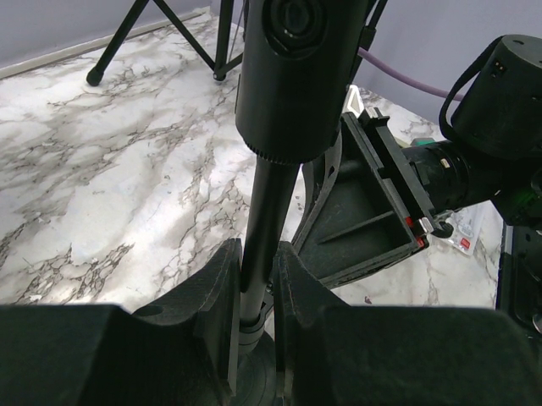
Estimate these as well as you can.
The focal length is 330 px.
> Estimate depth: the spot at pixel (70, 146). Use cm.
about 40.6 centimeters
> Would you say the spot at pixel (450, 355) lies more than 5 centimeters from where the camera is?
no
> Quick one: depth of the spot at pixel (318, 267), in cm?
about 18.0 centimeters
